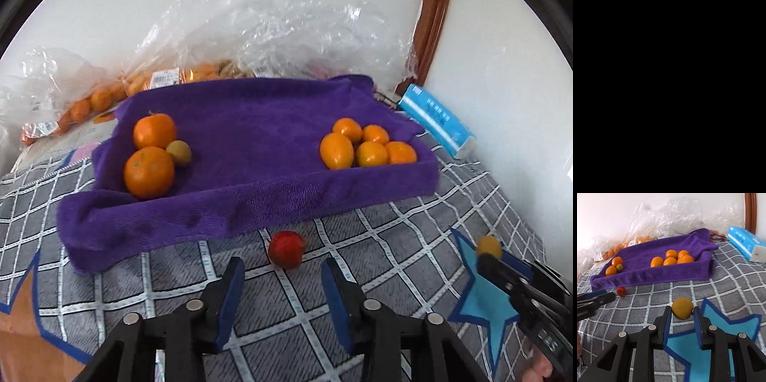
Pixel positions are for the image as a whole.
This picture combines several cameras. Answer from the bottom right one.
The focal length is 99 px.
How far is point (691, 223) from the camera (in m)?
0.332
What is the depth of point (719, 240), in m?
0.335
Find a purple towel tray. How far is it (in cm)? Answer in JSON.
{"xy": [652, 275], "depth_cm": 20.6}
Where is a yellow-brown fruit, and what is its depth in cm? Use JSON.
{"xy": [682, 308], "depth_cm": 10.6}
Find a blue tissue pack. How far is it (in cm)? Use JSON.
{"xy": [748, 245], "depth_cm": 21.6}
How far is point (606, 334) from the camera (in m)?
0.125
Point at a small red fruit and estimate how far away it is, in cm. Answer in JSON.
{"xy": [621, 291], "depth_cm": 19.2}
